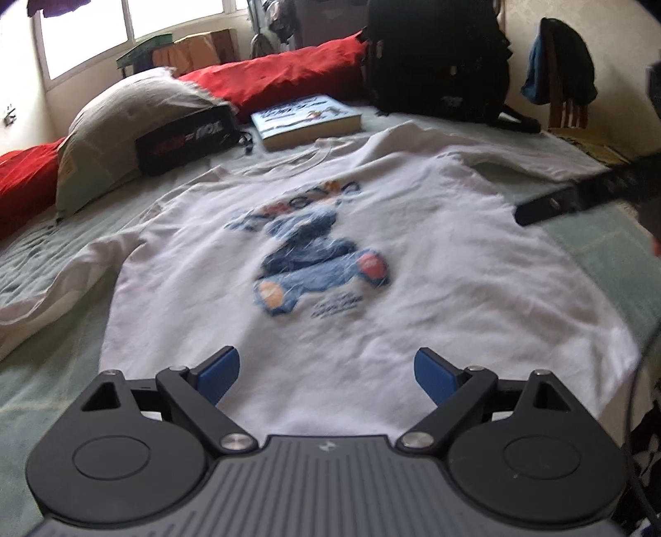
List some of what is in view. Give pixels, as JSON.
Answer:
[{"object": "bed", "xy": [49, 256]}]

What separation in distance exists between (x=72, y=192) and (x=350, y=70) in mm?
745

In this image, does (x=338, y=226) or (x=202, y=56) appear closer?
(x=338, y=226)

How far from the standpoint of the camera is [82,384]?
0.177m

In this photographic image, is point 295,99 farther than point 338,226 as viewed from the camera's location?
Yes

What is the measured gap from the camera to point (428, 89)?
0.565 meters

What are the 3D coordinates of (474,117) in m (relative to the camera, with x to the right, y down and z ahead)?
(0.326, -0.357, 0.558)

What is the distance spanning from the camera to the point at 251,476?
0.156 ft

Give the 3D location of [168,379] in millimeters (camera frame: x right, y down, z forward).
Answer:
(-49, 31, 83)

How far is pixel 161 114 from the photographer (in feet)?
1.649

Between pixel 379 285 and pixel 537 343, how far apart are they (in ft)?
0.406

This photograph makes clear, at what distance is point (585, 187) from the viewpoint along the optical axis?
0.419 feet

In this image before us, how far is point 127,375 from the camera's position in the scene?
180mm

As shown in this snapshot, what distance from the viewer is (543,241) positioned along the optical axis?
0.775 ft

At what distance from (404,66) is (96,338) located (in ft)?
2.414

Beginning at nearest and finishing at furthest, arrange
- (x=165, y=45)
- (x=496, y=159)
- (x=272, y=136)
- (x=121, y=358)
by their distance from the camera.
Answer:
(x=121, y=358) → (x=496, y=159) → (x=272, y=136) → (x=165, y=45)

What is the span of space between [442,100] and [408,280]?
0.555 m

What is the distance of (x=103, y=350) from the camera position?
193 mm
